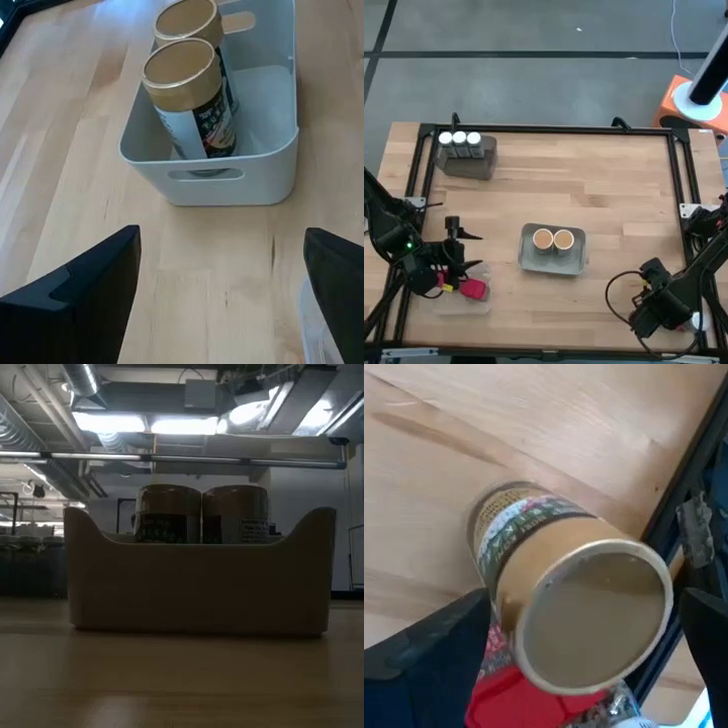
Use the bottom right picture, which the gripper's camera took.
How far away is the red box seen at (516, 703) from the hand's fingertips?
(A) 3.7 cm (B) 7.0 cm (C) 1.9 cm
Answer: B
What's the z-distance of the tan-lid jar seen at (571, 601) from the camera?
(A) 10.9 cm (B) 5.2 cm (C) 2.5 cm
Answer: A
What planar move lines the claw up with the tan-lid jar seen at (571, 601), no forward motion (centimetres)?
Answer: 0.7 cm left; 0.0 cm down
